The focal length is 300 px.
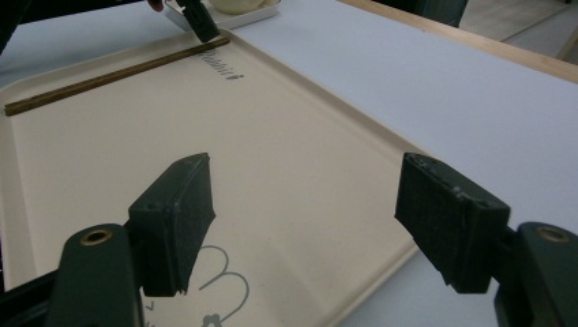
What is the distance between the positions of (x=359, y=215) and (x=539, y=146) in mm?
177

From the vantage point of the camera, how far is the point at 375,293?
16.5 cm

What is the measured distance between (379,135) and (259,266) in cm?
14.7

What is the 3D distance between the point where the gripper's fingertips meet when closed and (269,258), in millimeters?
86

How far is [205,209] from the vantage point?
0.094 metres

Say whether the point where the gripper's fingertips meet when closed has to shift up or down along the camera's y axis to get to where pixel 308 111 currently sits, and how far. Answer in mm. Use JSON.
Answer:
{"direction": "up", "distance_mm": 56}

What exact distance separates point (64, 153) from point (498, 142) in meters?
0.370

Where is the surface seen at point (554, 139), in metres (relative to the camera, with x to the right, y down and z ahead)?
(0.227, -0.020, 0.252)

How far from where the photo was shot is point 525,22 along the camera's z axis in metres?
2.298

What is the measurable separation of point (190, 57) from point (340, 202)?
272 millimetres

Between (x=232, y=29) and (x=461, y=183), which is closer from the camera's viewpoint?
(x=461, y=183)

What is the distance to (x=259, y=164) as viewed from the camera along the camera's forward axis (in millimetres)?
235

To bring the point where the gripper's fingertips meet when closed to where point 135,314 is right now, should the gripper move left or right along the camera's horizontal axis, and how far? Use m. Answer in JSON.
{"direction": "left", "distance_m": 0.033}

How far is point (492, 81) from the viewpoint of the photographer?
0.321 meters

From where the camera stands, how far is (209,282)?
169mm

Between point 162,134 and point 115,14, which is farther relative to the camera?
point 115,14

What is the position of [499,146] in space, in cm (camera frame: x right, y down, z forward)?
(17.8, -1.4, 24.8)

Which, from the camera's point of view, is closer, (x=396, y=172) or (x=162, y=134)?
(x=396, y=172)

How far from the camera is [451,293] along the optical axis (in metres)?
0.164

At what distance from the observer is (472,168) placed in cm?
23.1

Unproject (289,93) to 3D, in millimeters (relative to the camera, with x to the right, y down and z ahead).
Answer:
(1, -72, 304)

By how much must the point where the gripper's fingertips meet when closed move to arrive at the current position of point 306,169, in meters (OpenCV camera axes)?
(0.005, -0.002, 0.117)

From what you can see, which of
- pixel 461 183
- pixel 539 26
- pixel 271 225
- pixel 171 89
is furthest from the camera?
pixel 539 26

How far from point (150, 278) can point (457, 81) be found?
1.158ft

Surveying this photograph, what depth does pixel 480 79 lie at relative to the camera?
324 mm

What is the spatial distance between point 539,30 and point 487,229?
295.2 centimetres

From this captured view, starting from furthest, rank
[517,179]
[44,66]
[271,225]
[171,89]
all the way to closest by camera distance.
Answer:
[44,66], [171,89], [517,179], [271,225]
